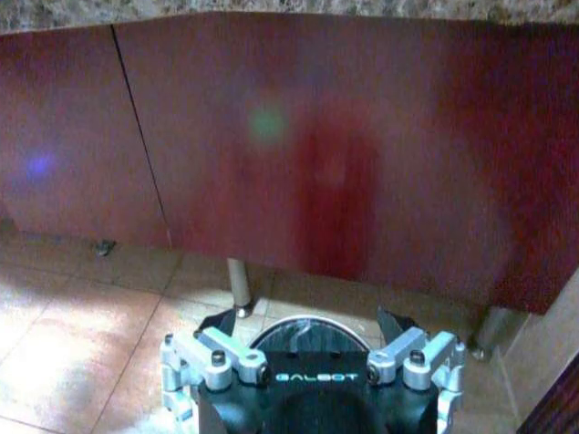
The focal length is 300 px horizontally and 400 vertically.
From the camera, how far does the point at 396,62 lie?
1.322 feet

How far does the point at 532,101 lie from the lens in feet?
1.267

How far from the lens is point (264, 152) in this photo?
20.02 inches

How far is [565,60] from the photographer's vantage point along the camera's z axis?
36.1cm

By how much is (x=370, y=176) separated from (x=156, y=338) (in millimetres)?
625

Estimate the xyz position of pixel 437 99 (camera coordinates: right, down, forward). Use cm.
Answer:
(20.6, -12.2, 41.2)

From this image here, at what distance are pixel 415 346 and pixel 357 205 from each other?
38.4 cm

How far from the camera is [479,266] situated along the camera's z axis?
514mm

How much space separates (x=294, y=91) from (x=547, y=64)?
0.324 metres

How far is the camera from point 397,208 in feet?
1.637

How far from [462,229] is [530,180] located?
0.341 ft

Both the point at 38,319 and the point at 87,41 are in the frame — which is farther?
the point at 38,319

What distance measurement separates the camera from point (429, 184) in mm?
468

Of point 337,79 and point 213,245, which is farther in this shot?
point 213,245

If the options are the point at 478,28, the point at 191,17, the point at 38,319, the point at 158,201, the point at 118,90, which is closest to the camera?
the point at 478,28

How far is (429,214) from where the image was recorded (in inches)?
19.30

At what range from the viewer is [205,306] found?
0.822m

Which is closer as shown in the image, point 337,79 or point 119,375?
point 337,79

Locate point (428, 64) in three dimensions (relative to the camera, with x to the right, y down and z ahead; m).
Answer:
(0.185, -0.153, 0.396)

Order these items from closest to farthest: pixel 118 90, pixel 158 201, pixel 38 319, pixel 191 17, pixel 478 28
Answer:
pixel 478 28, pixel 191 17, pixel 118 90, pixel 158 201, pixel 38 319

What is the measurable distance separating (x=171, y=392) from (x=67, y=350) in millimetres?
811

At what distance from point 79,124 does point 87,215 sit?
181 millimetres

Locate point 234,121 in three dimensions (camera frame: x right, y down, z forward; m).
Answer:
(-0.091, -0.118, 0.493)
